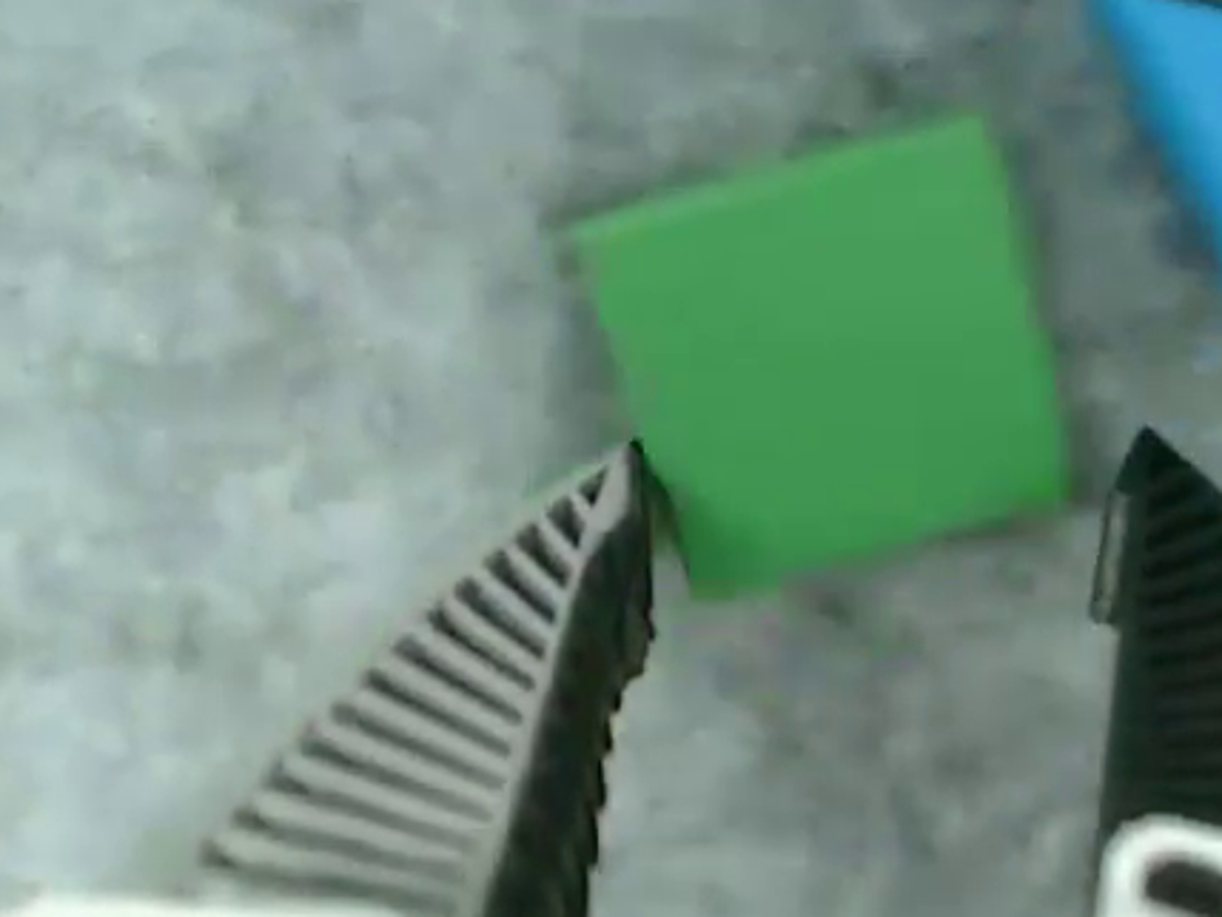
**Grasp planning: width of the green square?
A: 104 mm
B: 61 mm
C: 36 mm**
C: 36 mm

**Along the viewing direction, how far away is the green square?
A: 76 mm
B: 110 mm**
B: 110 mm

